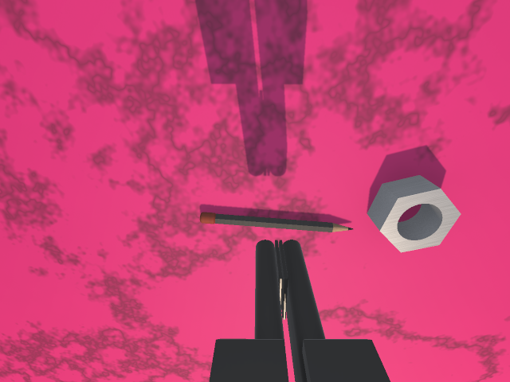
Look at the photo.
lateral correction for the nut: right
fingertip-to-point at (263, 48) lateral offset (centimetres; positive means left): 0.8
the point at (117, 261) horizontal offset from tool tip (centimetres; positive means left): 11.4
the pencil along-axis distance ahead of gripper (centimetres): 3.7
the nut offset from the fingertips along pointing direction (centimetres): 3.4
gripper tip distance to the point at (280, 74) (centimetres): 9.6
